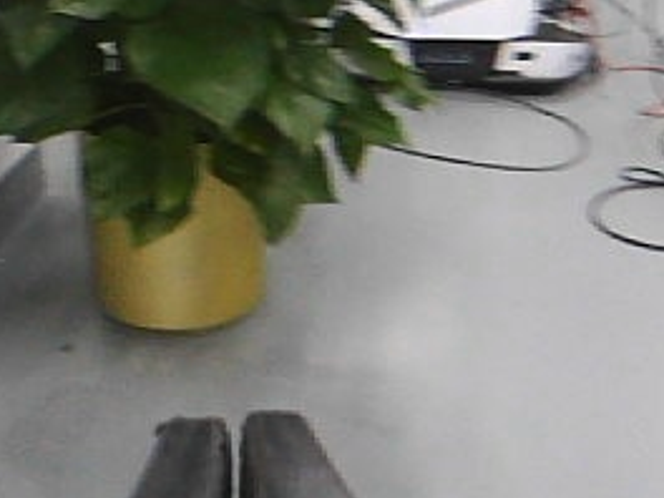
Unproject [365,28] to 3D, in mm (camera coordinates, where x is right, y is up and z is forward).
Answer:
(50, 331, 1850)

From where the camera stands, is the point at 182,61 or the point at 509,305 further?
the point at 509,305

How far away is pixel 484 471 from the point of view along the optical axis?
65.62 inches

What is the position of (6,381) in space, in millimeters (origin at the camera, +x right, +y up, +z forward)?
(-491, -200, 1840)

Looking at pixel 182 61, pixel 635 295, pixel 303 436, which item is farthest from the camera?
pixel 635 295

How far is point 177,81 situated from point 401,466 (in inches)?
23.29

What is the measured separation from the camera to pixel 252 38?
61.07 inches

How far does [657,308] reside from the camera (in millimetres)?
2093

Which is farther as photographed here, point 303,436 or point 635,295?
point 635,295

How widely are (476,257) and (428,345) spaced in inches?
13.34

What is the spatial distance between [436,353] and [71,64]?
71.6 cm

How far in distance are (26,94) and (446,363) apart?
2.466 feet

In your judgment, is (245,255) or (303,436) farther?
(245,255)

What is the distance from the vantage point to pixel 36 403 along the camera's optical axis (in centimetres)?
178.6

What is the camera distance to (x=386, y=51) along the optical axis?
1.825 metres

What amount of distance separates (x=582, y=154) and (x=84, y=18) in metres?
1.392

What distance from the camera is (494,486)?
5.359 ft

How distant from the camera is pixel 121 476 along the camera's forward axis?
1631mm

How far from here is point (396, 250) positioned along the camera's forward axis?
7.475 ft

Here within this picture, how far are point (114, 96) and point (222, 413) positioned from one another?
0.482 metres

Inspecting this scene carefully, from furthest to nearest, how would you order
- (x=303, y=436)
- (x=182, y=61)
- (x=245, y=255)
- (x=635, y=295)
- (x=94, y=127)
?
1. (x=635, y=295)
2. (x=245, y=255)
3. (x=94, y=127)
4. (x=182, y=61)
5. (x=303, y=436)

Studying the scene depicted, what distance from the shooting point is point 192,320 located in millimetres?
1944

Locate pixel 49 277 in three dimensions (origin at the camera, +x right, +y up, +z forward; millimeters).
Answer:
(-498, -52, 2144)
